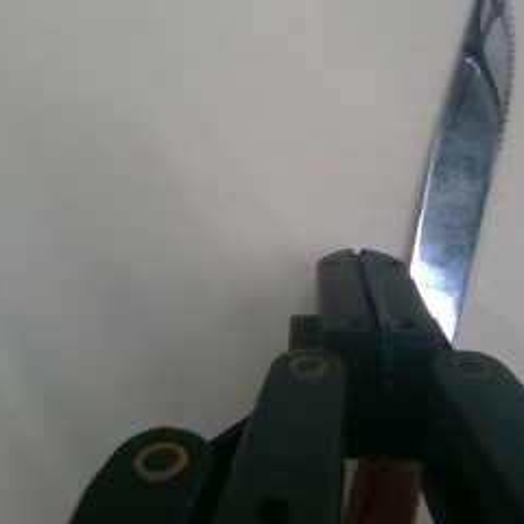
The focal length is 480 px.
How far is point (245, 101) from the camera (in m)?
0.121
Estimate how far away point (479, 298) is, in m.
0.113
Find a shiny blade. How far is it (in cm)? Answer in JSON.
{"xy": [466, 145], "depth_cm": 11.9}
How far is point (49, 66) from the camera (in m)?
0.123
